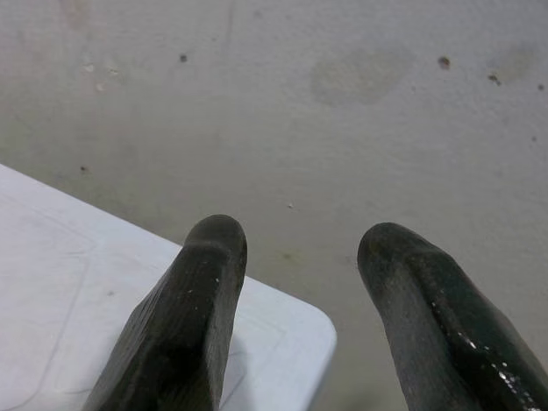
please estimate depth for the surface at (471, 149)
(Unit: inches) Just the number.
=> 10.1
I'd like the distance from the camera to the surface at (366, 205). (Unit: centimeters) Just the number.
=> 31.2
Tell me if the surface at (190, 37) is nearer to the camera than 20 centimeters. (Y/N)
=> N
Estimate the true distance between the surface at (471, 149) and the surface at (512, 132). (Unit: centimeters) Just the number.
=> 2.7
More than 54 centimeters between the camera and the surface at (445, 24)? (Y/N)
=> N
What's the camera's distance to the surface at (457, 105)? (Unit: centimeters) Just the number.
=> 25.1
